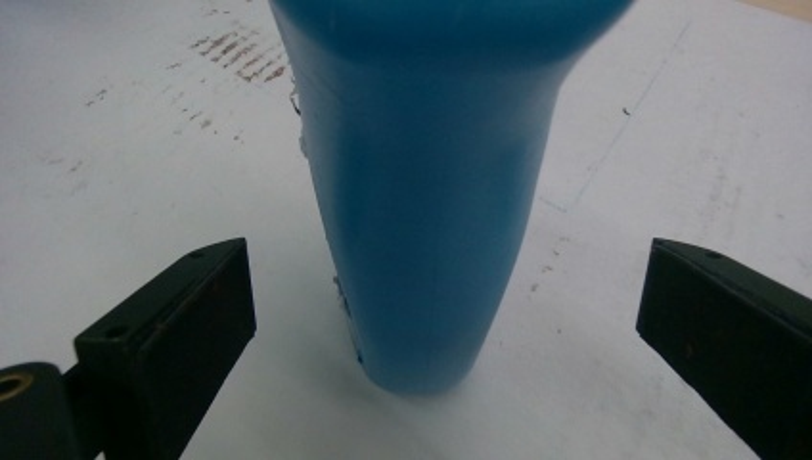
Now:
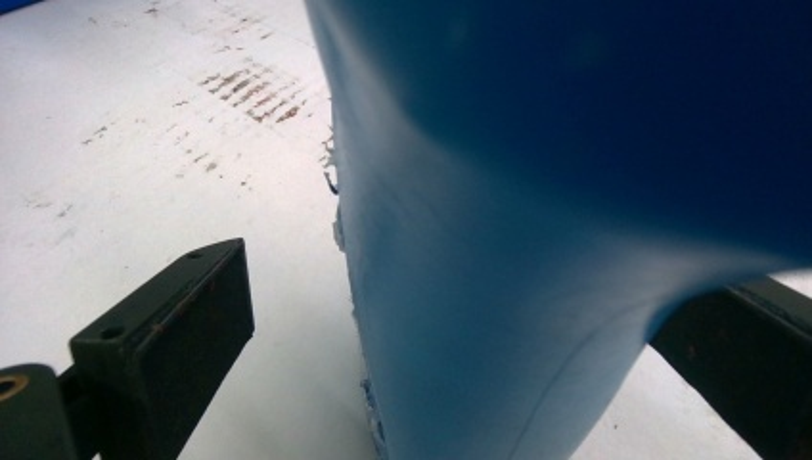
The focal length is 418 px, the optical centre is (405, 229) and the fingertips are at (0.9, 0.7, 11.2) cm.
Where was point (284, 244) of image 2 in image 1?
[275, 190]
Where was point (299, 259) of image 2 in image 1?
[289, 202]
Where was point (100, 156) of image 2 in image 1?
[103, 116]
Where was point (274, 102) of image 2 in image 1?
[262, 62]
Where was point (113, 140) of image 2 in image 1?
[114, 102]
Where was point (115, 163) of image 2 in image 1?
[118, 122]
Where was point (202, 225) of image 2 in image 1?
[200, 175]
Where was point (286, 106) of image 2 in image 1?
[273, 66]
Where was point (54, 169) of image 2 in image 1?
[62, 129]
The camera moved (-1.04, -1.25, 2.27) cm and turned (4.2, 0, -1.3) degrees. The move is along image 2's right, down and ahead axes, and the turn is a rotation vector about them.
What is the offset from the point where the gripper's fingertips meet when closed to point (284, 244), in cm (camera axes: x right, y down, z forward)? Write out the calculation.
Match in image 1: (275, 190)
Lens distortion: small
Corrected for the turn = (275, 190) rotated by (-4.2, 0, 1.3) degrees = (276, 218)
Disparity in y = 218 − 244 = -26 px
Pixels from centre = 218 − 229 = -11 px
Depth = (focal length × move down − pixels from centre × move ahead) / disparity = (418 × (-1.25) − (-11) × 2.27) / (-26) = (-522.5 − (-24.97)) / (-26) = -497.53 / (-26) = 19.1 cm
Right of the camera = (x − centre x) × depth / focal length = (284 − 405) × 19.1 / 418 = -5.5 cm
Down from the camera = (y − centre y) × depth / focal length = (244 − 229) × 19.1 / 418 = 0.7 cm
Offset = (right, down, depth) − fingertips = (-5.5, 0.7, 19.1) − (0.9, 0.7, 11.2) = (-6.4, 0.0, 7.9) cm
Would the fingertips close on that exact spot? no
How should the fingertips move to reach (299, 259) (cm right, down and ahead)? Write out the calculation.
Match in image 1: (289, 202)
Lens distortion: small
Corrected for the turn = (289, 202) rotated by (-4.2, 0, 1.3) degrees = (290, 230)
Disparity in y = 230 − 259 = -29 px
Pixels from centre = 230 − 229 = 1 px
Depth = (focal length × move down − pixels from centre × move ahead) / disparity = (418 × (-1.25) − 1 × 2.27) / (-29) = (-522.5 − 2.27) / (-29) = -524.77 / (-29) = 18.1 cm
Right of the camera = (x − centre x) × depth / focal length = (299 − 405) × 18.1 / 418 = -4.6 cm
Down from the camera = (y − centre y) × depth / focal length = (259 − 229) × 18.1 / 418 = 1.3 cm
Offset = (right, down, depth) − fingertips = (-4.6, 1.3, 18.1) − (0.9, 0.7, 11.2) = (-5.5, 0.6, 6.9) cm
Would the fingertips close on that exact spot? no
